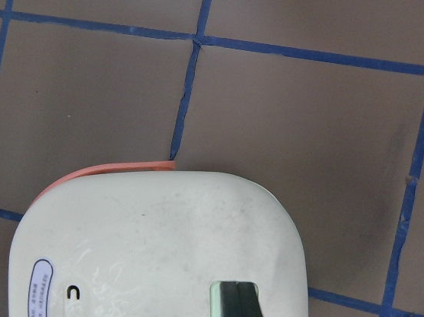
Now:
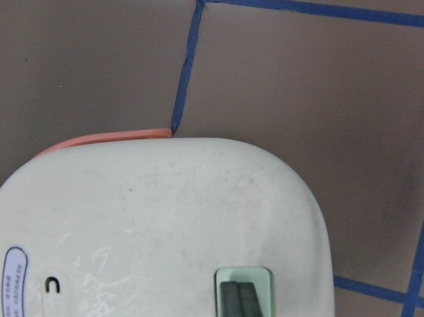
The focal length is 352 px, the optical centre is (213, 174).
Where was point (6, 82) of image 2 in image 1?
[18, 112]
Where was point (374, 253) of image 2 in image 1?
[352, 269]
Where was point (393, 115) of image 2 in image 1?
[366, 146]
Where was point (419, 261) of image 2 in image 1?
[392, 275]
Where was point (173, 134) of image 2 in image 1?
[171, 161]
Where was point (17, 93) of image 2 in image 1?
[27, 122]
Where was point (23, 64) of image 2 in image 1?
[34, 96]
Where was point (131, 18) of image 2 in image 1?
[134, 57]
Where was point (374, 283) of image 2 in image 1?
[353, 296]
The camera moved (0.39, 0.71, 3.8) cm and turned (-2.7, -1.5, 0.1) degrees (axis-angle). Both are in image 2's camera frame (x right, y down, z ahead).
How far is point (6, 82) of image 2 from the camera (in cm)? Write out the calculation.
In image 1: (18, 112)
Lens distortion: small
With the camera's turn undone = (18, 112) rotated by (2.7, 1.5, -0.1) degrees = (28, 96)
Shift in x = 28 - 6 = 22 px
Pixels from centre = 28 - 213 = -185 px
Depth = (focal length * move right - pixels from centre * move ahead) / shift = (352 * 0.39 - (-185) * 3.8) / 22 = (137.28 - (-703)) / 22 = 840.28 / 22 = 38.2 cm
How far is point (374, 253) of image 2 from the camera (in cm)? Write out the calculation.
In image 1: (352, 269)
Lens distortion: small
With the camera's turn undone = (352, 269) rotated by (2.7, 1.5, -0.1) degrees = (361, 252)
Shift in x = 361 - 374 = -13 px
Pixels from centre = 361 - 213 = 148 px
Depth = (focal length * move right - pixels from centre * move ahead) / shift = (352 * 0.39 - 148 * 3.8) / (-13) = (137.28 - 562.4) / (-13) = -425.12 / (-13) = 32.7 cm
